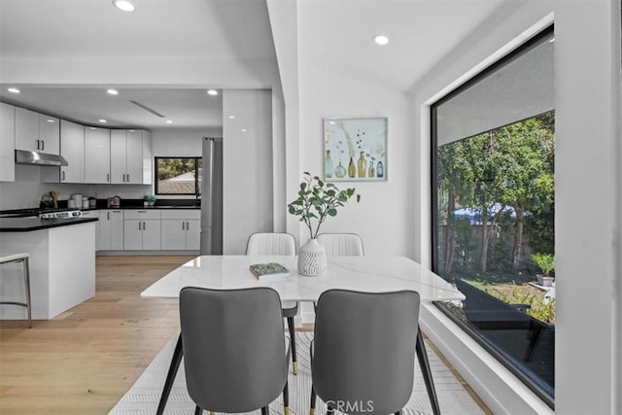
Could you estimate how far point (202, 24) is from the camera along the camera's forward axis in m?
2.73

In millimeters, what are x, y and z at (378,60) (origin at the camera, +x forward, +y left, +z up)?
(3012, -570, 1239)

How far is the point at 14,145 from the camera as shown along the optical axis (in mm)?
4844

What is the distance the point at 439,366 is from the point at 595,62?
2.08 metres

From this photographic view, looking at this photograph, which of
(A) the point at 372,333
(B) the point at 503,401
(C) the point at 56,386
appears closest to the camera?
(A) the point at 372,333

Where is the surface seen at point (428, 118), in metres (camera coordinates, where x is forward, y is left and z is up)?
(3.30, -1.08, 0.83)

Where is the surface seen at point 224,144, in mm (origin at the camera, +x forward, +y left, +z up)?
(3555, 867, 630)

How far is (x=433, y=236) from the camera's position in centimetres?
331

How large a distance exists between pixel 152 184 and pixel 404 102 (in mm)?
5420

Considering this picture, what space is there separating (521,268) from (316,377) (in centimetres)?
125

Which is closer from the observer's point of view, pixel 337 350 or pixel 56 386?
pixel 337 350

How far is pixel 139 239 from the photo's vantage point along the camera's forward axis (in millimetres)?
6555

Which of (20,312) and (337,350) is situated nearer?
(337,350)

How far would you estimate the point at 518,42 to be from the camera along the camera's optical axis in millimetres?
1874

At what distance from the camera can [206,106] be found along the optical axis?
5133 mm

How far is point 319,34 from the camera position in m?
2.75

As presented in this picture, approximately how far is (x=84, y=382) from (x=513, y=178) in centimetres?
291

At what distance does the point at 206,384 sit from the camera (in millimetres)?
1446

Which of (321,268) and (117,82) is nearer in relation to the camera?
(321,268)

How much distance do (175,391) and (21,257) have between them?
6.78 ft

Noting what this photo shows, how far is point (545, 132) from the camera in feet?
5.58

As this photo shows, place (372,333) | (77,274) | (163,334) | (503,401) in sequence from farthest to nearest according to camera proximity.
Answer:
(77,274) → (163,334) → (503,401) → (372,333)

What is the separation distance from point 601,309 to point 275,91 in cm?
301
